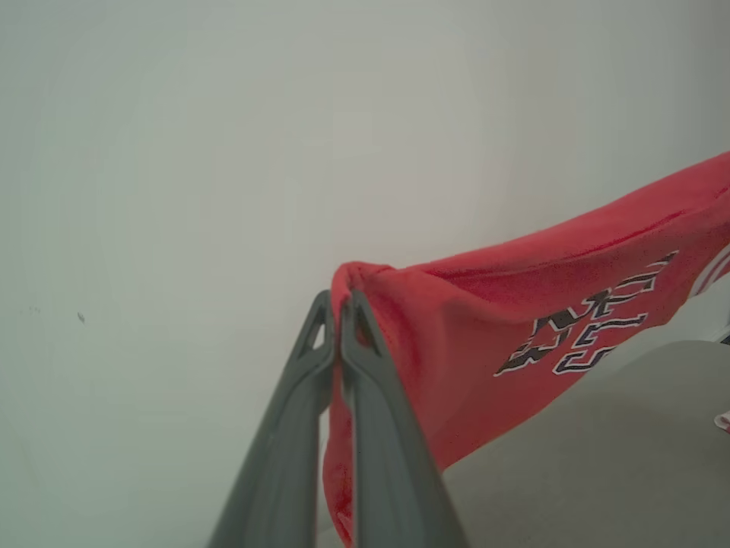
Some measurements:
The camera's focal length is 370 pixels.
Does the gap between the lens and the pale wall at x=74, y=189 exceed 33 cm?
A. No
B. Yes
A
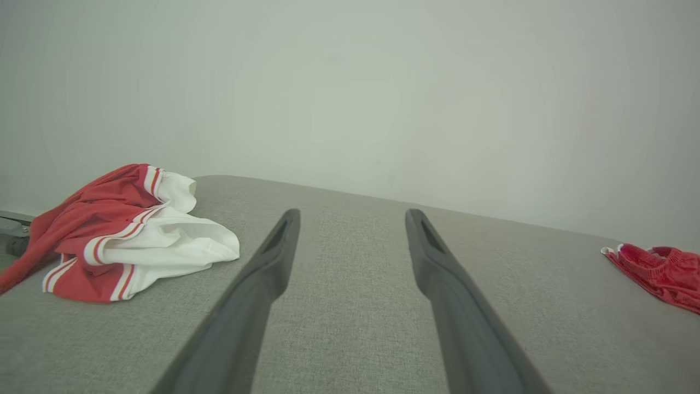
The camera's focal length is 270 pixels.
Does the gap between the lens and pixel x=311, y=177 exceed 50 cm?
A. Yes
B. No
A
